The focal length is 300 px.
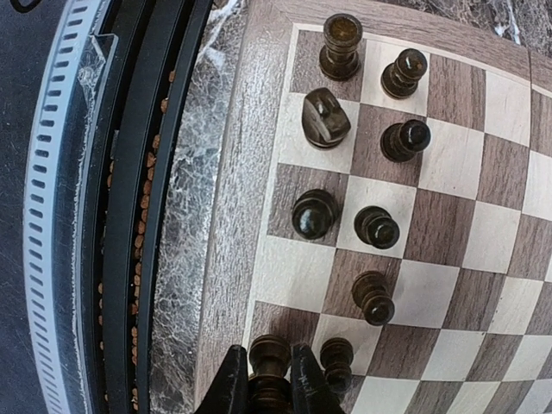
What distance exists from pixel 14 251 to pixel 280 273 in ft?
0.722

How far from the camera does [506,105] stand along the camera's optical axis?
10.0cm

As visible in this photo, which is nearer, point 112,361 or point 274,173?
point 274,173

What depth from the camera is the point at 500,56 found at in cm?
9.8

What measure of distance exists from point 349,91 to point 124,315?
18.3 cm

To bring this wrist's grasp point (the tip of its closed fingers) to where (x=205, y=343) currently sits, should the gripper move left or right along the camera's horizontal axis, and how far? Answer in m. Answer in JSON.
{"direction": "left", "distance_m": 0.031}

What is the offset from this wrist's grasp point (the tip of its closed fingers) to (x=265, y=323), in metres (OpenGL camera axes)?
(-0.002, -0.001, -0.035)

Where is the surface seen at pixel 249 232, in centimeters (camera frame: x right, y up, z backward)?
(-0.8, -1.1, -12.6)

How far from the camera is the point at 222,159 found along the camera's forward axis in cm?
12.6

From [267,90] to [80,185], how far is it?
0.429ft

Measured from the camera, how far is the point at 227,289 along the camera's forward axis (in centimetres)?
13.0

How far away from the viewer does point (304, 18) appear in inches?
4.45

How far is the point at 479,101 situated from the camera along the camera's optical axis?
0.338 feet

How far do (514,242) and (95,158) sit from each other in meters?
0.235

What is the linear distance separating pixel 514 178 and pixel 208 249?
14.6cm

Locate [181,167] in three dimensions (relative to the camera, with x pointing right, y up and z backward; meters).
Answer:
(-0.046, 0.021, -0.153)

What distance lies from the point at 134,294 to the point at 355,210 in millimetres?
145

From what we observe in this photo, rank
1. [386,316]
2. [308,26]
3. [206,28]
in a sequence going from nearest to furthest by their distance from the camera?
[386,316], [308,26], [206,28]

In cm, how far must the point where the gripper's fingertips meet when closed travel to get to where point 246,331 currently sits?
3.9

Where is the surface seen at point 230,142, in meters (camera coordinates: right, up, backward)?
(-0.016, 0.028, -0.124)

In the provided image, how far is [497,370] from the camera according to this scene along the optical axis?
110 mm

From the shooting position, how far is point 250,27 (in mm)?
117

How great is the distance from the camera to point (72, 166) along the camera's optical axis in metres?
0.161

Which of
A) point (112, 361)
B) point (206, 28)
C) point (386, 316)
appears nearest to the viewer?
point (386, 316)

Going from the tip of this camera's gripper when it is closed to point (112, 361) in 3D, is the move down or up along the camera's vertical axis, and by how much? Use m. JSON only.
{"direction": "down", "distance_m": 0.061}
